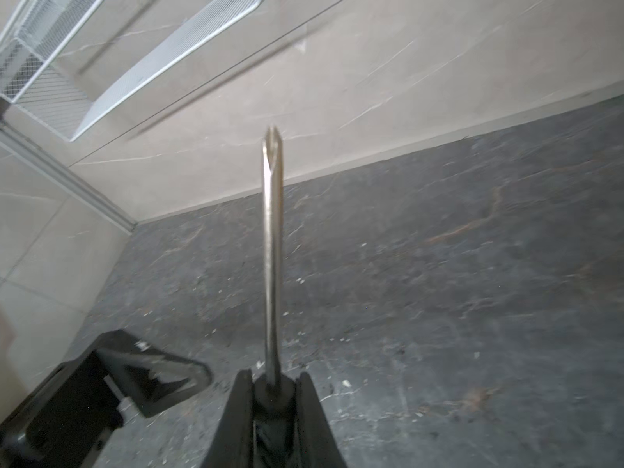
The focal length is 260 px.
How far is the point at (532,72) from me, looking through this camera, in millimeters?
Its depth is about 391 millimeters.

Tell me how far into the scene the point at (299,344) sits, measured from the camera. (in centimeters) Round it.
Roughly 35 centimeters.

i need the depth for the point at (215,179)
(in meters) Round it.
0.61 meters or so.

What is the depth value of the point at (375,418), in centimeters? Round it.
It's about 28 centimeters away.

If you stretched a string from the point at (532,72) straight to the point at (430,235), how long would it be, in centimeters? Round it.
Roughly 25 centimeters in a straight line.

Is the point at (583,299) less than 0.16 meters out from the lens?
no

